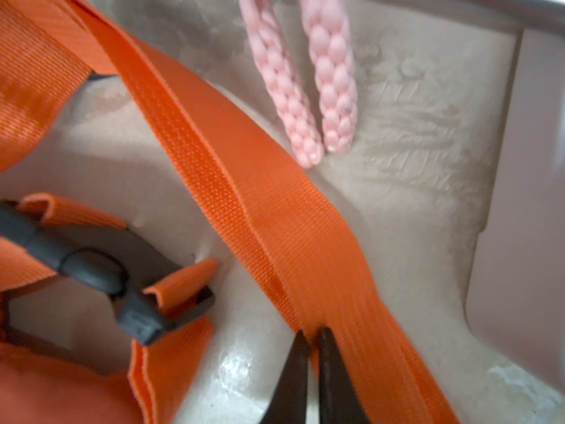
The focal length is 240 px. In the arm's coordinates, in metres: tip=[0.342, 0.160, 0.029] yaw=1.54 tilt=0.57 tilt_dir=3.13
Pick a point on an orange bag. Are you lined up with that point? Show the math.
Orange bag: pixel (46, 41)
Where the gripper would land: (315, 345)
Gap right in the image ≈ -0.113 m
Gap up in the image ≈ 0.114 m
Image right, in the arm's axes = (cos(yaw), sin(yaw)) = (cos(1.54), sin(1.54)) = (0.031, 1.000)
Image up, in the arm's axes = (-sin(yaw), cos(yaw)) = (-1.000, 0.031)
Move = gap right × image right + gap up × image up = -0.113 × (0.031, 1.000) + 0.114 × (-1.000, 0.031) = (-0.118, -0.109) m
Target = tip + move = (0.342, 0.160) + (-0.118, -0.109) = (0.224, 0.051) m
Distance to move = √((-0.118)² + (-0.109)²) = 0.161 m
Lined up (within 0.02 m)? 0.161 ≥ 0.02, so no
